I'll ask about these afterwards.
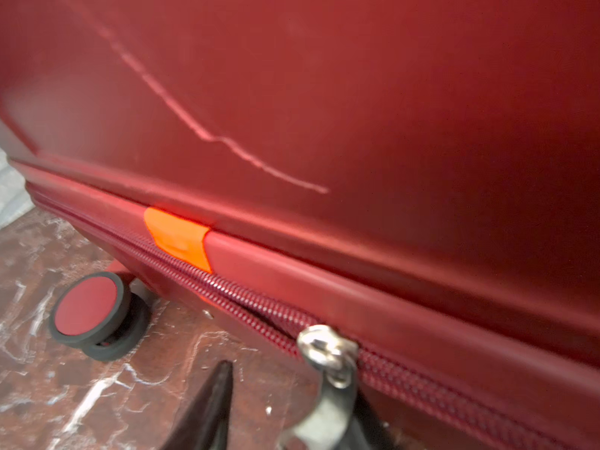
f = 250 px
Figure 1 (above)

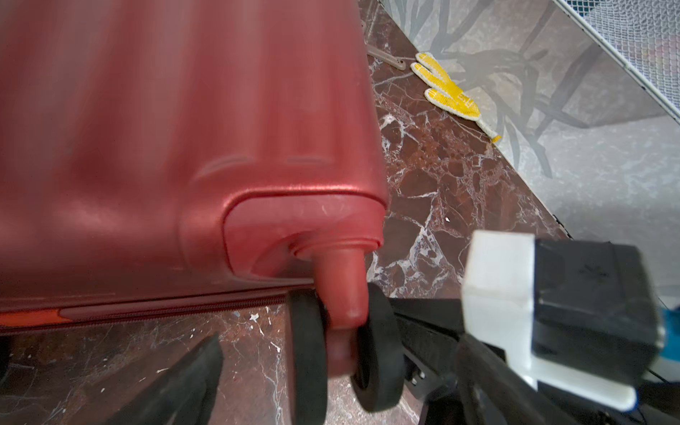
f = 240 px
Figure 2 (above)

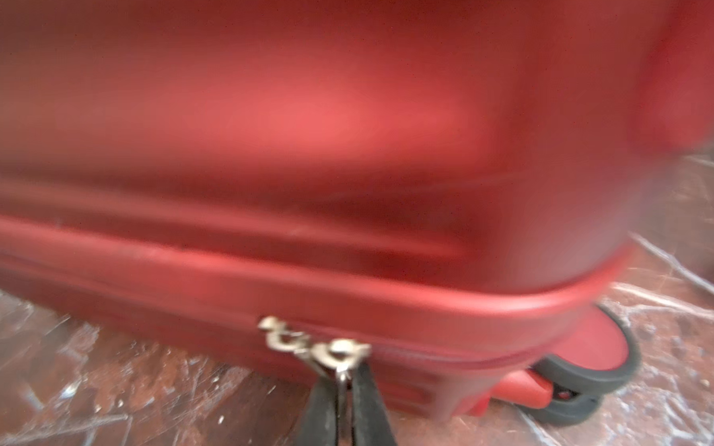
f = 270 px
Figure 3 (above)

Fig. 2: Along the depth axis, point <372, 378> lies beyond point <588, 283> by 3.5 cm.
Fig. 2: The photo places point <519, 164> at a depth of 52.9 cm.
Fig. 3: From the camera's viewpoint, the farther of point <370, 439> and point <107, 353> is point <107, 353>.
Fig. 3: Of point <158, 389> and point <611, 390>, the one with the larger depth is point <158, 389>.
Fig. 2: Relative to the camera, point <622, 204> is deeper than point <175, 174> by 33.5 cm.
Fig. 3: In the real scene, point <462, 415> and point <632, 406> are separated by 9.7 cm, point to point.
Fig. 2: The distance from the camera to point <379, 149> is 10.9 cm.
